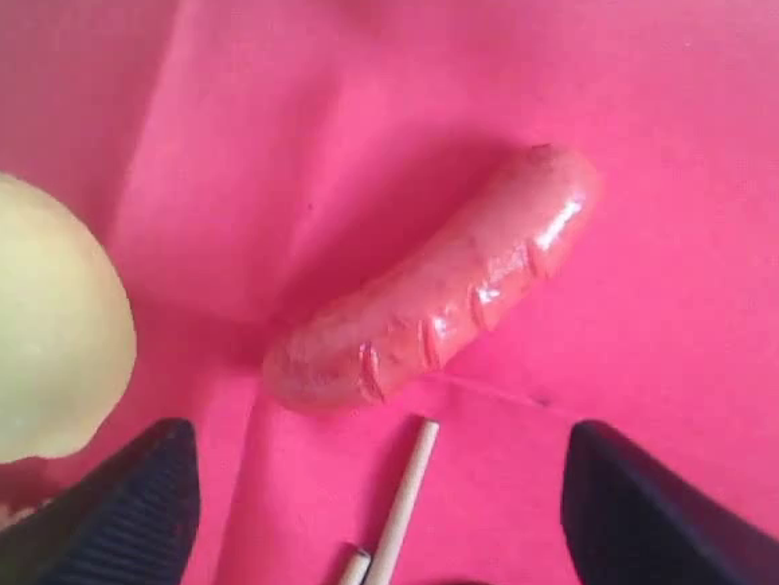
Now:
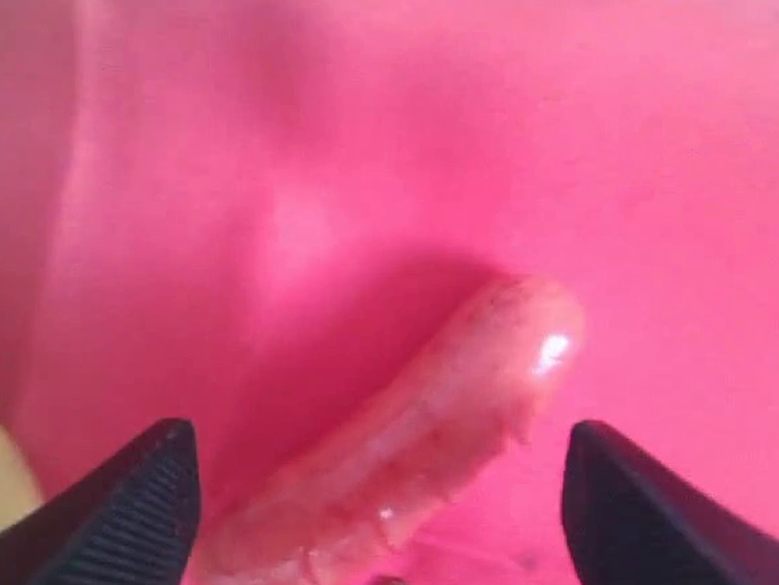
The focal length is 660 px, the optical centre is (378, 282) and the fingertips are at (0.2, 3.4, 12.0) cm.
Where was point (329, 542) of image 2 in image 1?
[387, 348]
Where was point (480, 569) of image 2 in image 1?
[502, 408]
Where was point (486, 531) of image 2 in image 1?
[510, 374]
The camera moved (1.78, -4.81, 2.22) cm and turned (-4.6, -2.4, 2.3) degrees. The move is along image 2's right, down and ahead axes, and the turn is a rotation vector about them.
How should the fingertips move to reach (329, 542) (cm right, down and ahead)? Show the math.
In image 1: (387, 348)
Lens distortion: small
With the camera's turn undone = (387, 348) rotated by (4.6, 2.4, -2.3) degrees = (416, 294)
Disparity in y = 294 − 542 = -248 px
Pixels from centre = 294 − 282 = 12 px
Depth = (focal length × move down − pixels from centre × move ahead) ÷ disparity = (660 × (-4.81) − 12 × 2.22) ÷ (-248) = (-3174.6 − 26.64) ÷ (-248) = -3201.24 ÷ (-248) = 12.9 cm
Right of the camera = (x − centre x) × depth ÷ focal length = (329 − 378) × 12.9 ÷ 660 = -1.0 cm
Down from the camera = (y − centre y) × depth ÷ focal length = (542 − 282) × 12.9 ÷ 660 = 5.1 cm
From the fingertips = (right, down, depth) − fingertips = (-1.0, 5.1, 12.9) − (0.2, 3.4, 12.0) = (-1.2, 1.7, 0.9) cm
Would closing now pinch that exact spot? no
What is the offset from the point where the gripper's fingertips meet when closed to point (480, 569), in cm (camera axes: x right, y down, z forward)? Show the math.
In image 1: (502, 408)
Lens distortion: small
With the camera's turn undone = (502, 408) rotated by (4.6, 2.4, -2.3) degrees = (533, 349)
Disparity in y = 349 − 569 = -220 px
Pixels from centre = 349 − 282 = 67 px
Depth = (focal length × move down − pixels from centre × move ahead) ÷ disparity = (660 × (-4.81) − 67 × 2.22) ÷ (-220) = (-3174.6 − 148.74) ÷ (-220) = -3323.34 ÷ (-220) = 15.1 cm
Right of the camera = (x − centre x) × depth ÷ focal length = (480 − 378) × 15.1 ÷ 660 = 2.3 cm
Down from the camera = (y − centre y) × depth ÷ focal length = (569 − 282) × 15.1 ÷ 660 = 6.6 cm
From the fingertips = (right, down, depth) − fingertips = (2.3, 6.6, 15.1) − (0.2, 3.4, 12.0) = (2.1, 3.2, 3.1) cm
Would closing now pinch that exact spot? no
